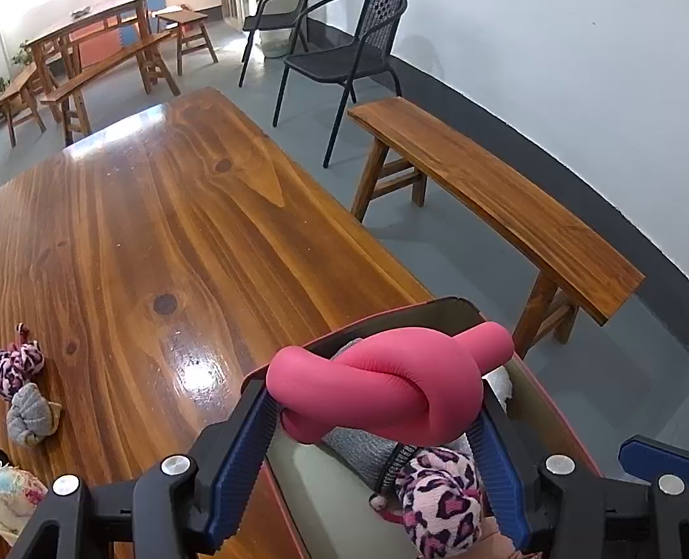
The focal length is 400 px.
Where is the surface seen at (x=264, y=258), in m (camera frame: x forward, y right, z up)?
(0.383, -0.079, 0.020)

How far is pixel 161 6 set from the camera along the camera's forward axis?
10.555ft

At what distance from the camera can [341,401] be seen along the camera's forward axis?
96mm

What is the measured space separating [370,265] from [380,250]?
0.022m

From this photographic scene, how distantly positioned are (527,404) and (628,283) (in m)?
0.712

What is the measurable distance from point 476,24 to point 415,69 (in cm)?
55.6

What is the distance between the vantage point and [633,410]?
94.4 centimetres

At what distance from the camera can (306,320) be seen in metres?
0.336

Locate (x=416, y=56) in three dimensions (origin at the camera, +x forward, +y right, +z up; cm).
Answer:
(189.7, 37.6, 122.6)

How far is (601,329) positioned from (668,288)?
1.072 ft

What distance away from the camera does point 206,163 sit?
499mm

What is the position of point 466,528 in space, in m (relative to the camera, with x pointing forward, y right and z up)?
(0.155, 0.056, -0.119)

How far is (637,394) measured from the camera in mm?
976

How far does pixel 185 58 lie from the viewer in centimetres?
288.0

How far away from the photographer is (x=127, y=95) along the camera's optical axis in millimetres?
2420

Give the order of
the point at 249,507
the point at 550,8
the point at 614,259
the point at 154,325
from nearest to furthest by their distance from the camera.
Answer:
the point at 249,507
the point at 154,325
the point at 614,259
the point at 550,8

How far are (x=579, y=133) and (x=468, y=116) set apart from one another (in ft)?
2.061

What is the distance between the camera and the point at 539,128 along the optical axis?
1.395 meters

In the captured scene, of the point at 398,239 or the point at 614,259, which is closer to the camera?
the point at 614,259

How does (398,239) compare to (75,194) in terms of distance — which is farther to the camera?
(398,239)

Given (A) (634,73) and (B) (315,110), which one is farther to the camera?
(B) (315,110)

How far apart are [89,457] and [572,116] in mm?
1625

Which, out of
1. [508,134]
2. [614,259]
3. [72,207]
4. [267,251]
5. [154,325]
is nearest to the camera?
[154,325]
